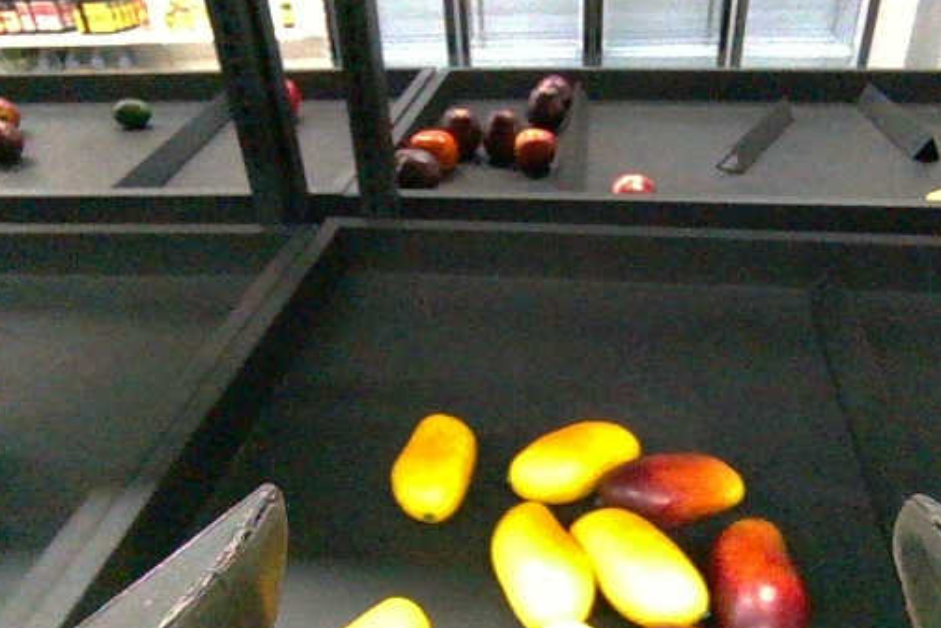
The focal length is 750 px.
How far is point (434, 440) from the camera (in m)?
0.662
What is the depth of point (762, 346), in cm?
83.8
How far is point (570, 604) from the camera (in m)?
0.507
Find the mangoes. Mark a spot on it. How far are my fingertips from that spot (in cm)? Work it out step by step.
Where the fingertips would meet: at (586, 518), depth ≈ 10.0 cm
Mangoes: at (575, 567), depth ≈ 53.3 cm
Forward = object depth − fingertip depth = 53.3 − 10.0 = 43.3 cm
Right of the fingertips ≈ 2.6 cm
Down from the fingertips ≈ 13.2 cm
Total distance = √(forward² + right² + down²) = √(43.3² + 2.6² + 13.2²) = 45.3 cm
